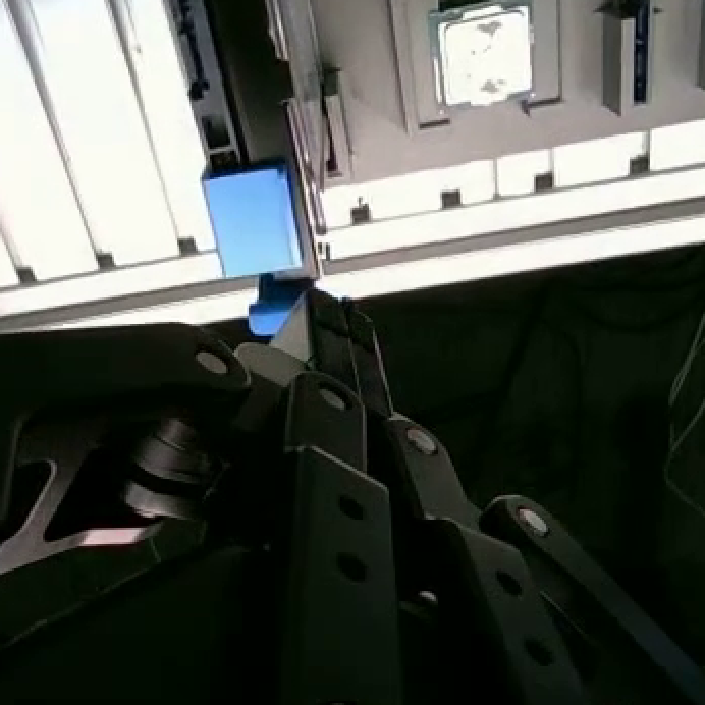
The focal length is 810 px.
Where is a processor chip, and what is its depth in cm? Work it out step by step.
Location: (485, 39)
Edges: (481, 4), (489, 103)
Size in pixels = sqrt((489 - 481)**2 + (103 - 4)**2) = 99 px
Real size ~ 3.5 cm
Depth = focal length * real size / size in pixels = 810 * 3.5 / 99 = 28.6 cm
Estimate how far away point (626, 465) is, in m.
1.451
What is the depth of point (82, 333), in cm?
10.5
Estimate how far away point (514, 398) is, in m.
1.380
